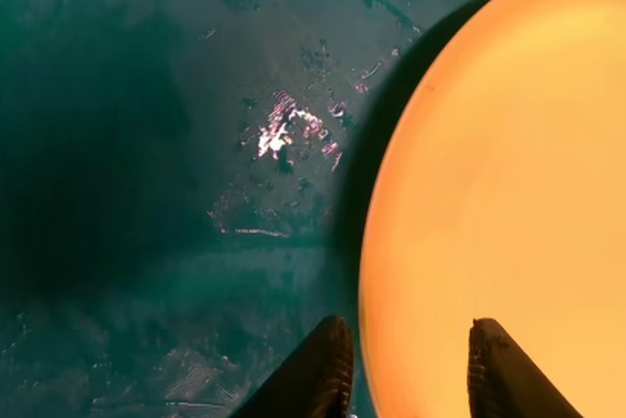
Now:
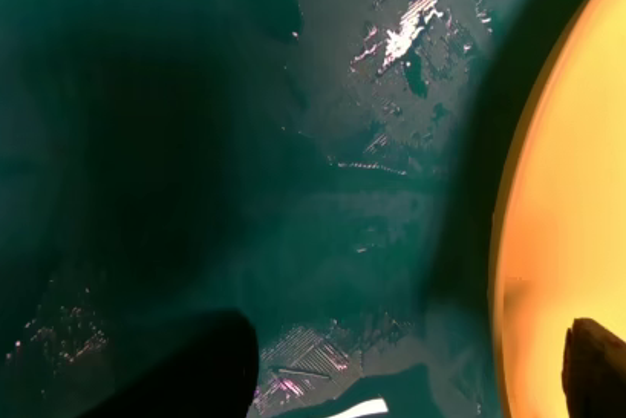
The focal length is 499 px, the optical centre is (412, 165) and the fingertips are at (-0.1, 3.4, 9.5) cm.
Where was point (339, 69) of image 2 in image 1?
[220, 157]
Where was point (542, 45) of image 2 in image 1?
[384, 130]
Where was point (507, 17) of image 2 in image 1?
[357, 113]
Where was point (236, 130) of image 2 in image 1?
[138, 208]
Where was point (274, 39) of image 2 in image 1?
[167, 136]
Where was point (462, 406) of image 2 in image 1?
out of view
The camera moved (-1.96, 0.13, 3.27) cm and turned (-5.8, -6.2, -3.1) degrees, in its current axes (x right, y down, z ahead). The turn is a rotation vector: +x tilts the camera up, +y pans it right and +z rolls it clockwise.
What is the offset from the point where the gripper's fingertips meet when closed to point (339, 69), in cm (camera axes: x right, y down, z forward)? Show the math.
Same point in image 1: (220, 157)
Lens distortion: small
With the camera's turn undone = (220, 157) rotated by (5.8, 6.2, 3.1) degrees = (281, 99)
Disparity in x = 281 - 339 = -58 px
Pixels from centre = 281 - 412 = -131 px
Depth = (focal length * move right - pixels from centre * move ahead) / disparity = (499 * (-1.96) - (-131) * 3.27) / (-58) = (-978.04 - (-428.37)) / (-58) = -549.67 / (-58) = 9.5 cm
Right of the camera = (x - centre x) * depth / focal length = (339 - 412) * 9.5 / 499 = -1.4 cm
Down from the camera = (y - centre y) * depth / focal length = (69 - 165) * 9.5 / 499 = -1.8 cm
Offset = (right, down, depth) - fingertips = (-1.4, -1.8, 9.5) - (-0.1, 3.4, 9.5) = (-1.3, -5.2, 0.0) cm
Between the fingers? no
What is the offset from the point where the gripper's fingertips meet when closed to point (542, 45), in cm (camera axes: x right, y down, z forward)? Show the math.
Same point in image 1: (384, 130)
Lens distortion: small
With the camera's turn undone = (384, 130) rotated by (5.8, 6.2, 3.1) degrees = (441, 79)
Disparity in x = 441 - 542 = -101 px
Pixels from centre = 441 - 412 = 29 px
Depth = (focal length * move right - pixels from centre * move ahead) / disparity = (499 * (-1.96) - 29 * 3.27) / (-101) = (-978.04 - 94.83) / (-101) = -1072.87 / (-101) = 10.6 cm
Right of the camera = (x - centre x) * depth / focal length = (542 - 412) * 10.6 / 499 = 2.8 cm
Down from the camera = (y - centre y) * depth / focal length = (45 - 165) * 10.6 / 499 = -2.5 cm
Offset = (right, down, depth) - fingertips = (2.8, -2.5, 10.6) - (-0.1, 3.4, 9.5) = (2.9, -5.9, 1.1) cm
Between the fingers? no
